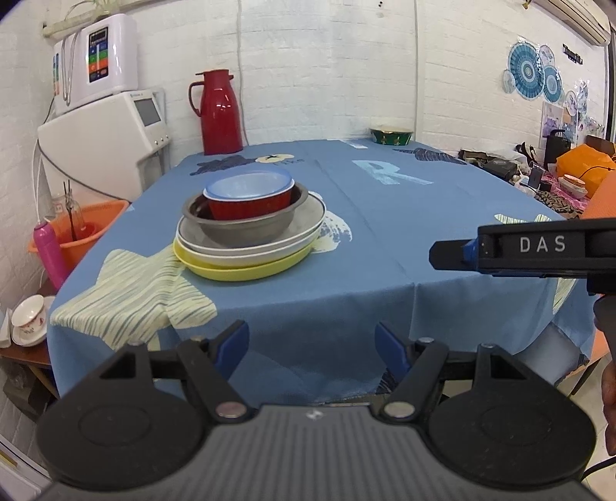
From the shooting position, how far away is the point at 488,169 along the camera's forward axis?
0.904 m

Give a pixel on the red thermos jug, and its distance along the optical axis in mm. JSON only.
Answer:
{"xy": [220, 112], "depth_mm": 798}

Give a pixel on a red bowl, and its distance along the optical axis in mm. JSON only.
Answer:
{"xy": [250, 205], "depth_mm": 281}

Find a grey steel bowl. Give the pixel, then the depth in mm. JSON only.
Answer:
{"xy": [246, 229], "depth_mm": 278}

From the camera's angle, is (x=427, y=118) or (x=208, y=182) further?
(x=427, y=118)

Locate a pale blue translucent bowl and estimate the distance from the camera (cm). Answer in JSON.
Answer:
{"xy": [250, 185], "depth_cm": 33.3}

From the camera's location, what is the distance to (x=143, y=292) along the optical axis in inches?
10.23

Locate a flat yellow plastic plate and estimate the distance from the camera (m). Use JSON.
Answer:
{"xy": [246, 272], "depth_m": 0.270}

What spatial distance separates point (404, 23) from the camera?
79.9 cm

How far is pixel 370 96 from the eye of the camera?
951mm

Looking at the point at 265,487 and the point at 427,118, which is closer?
the point at 265,487

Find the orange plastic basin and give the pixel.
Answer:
(95, 227)

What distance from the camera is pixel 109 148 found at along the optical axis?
654mm

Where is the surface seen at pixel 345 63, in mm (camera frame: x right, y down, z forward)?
(98, -698, 871)

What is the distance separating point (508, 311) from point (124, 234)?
1.870ft

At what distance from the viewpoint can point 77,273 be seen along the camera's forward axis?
294 millimetres

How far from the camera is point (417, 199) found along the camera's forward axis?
0.461m

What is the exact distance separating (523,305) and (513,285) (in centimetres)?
5.2

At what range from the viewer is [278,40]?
0.789 m

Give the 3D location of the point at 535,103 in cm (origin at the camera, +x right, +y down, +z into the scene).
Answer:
(114.0, -80.1, 101.7)

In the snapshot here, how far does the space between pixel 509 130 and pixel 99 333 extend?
162.3 cm

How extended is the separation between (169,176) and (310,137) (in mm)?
543

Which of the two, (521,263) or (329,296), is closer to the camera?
(521,263)
